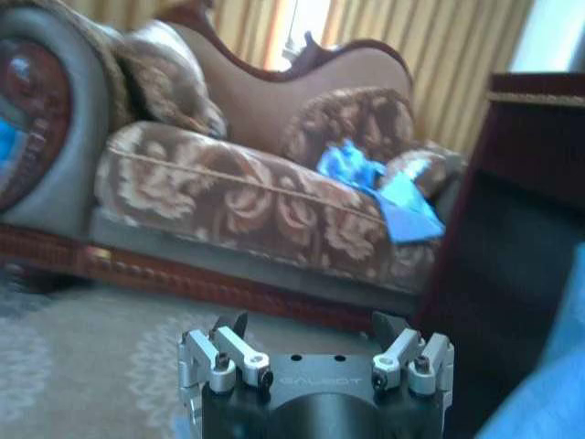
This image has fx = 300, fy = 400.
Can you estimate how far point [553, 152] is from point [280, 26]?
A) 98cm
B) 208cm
B

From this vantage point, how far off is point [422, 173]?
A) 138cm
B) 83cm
A

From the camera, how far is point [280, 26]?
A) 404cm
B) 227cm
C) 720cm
B

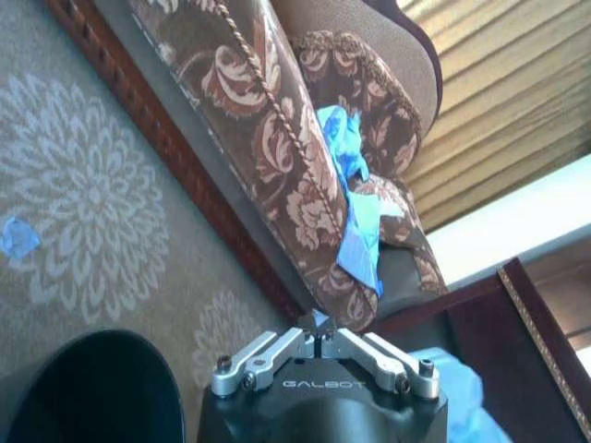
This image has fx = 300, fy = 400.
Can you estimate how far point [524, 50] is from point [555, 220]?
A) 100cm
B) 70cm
A

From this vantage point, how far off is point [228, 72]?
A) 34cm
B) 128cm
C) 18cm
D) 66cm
D

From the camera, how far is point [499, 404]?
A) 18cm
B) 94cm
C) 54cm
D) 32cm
C

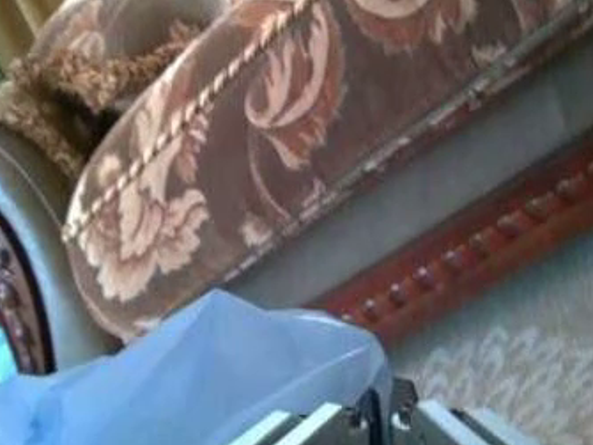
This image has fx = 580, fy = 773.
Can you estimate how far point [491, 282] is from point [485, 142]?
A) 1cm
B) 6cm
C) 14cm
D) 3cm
C

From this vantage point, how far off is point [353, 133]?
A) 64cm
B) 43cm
A

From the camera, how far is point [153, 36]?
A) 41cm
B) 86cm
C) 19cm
B

